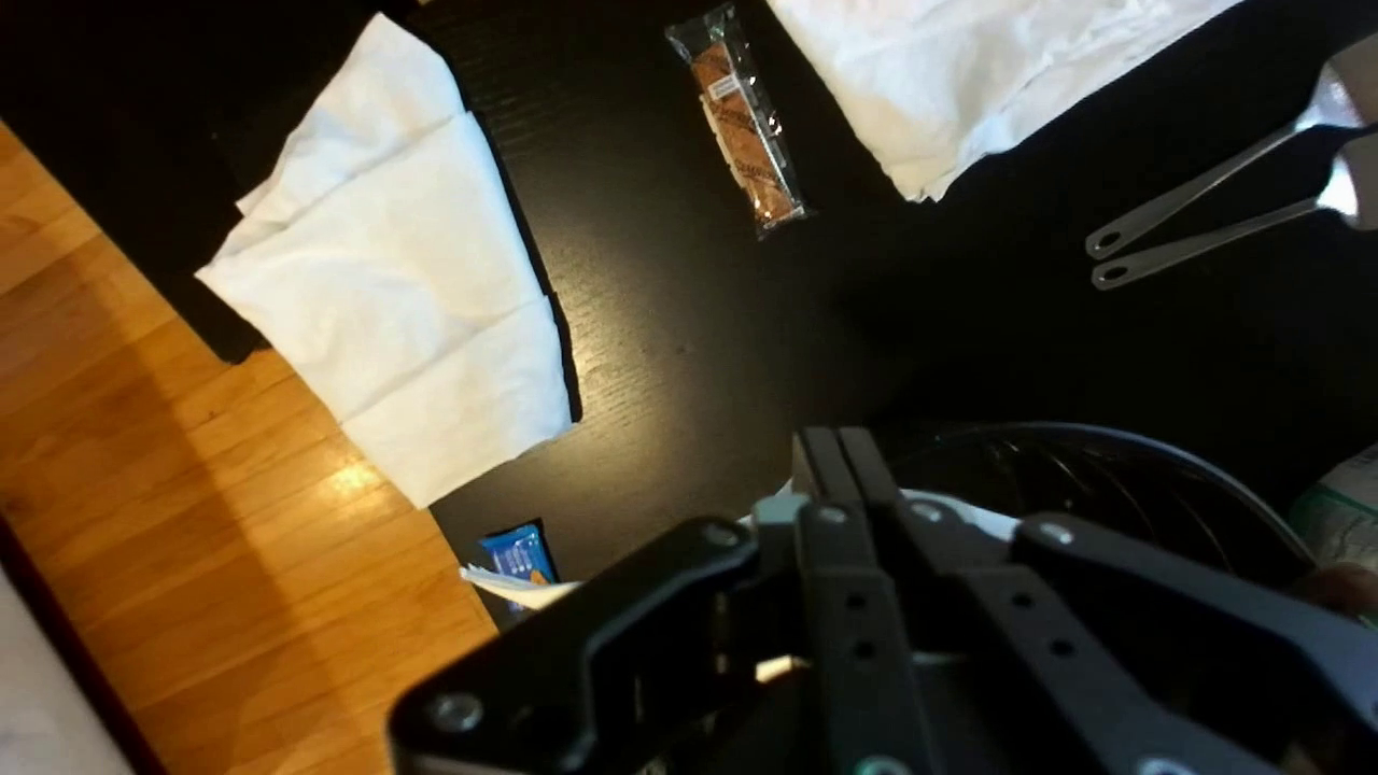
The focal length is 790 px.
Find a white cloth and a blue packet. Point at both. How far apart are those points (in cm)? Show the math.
White cloth: at (370, 265), depth ≈ 59.4 cm
Blue packet: at (514, 547), depth ≈ 64.1 cm
Gap across the image ≈ 24.2 cm
Depth gap = 64.1 − 59.4 = 4.7 cm
Distance = √(gap across the image² + depth gap²) = √(24.2² + 4.7²) = 24.7 cm
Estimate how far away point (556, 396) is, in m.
0.591
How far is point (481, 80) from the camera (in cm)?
58.3
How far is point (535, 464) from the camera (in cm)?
63.6
